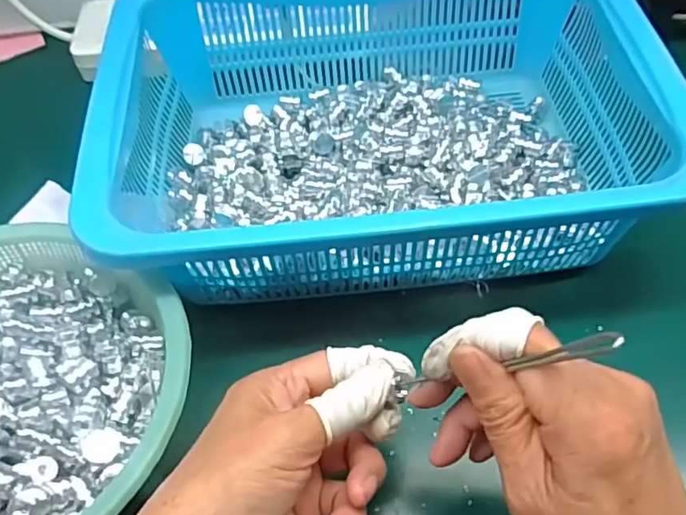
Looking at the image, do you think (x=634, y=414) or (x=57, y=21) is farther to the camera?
(x=57, y=21)

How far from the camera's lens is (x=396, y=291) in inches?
14.01

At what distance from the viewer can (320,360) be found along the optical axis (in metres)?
0.257

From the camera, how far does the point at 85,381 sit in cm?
29.4

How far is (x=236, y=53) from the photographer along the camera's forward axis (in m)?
0.446

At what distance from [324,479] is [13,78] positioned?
486 millimetres

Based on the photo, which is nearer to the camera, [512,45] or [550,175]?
[550,175]

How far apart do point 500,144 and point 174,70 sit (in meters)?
0.230

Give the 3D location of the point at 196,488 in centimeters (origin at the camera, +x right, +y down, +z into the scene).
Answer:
(-5.0, 7.9, 19.6)

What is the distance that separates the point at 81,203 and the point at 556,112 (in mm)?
322

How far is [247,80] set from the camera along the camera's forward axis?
0.454 meters

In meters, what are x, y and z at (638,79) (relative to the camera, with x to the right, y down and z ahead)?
(0.166, -0.099, 0.337)

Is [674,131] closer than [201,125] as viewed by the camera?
Yes

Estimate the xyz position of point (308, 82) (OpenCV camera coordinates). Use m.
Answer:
(-0.025, -0.131, 0.462)

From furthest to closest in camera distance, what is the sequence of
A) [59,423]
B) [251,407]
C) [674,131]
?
[674,131]
[59,423]
[251,407]

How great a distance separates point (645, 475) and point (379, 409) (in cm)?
10.2

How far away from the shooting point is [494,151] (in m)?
0.392

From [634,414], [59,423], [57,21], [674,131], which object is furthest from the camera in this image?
[57,21]

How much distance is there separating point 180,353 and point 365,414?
96mm

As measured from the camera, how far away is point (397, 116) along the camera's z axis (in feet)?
1.382

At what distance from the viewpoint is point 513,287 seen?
356 mm

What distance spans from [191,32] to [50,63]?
206mm

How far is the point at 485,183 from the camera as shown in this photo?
0.374 m
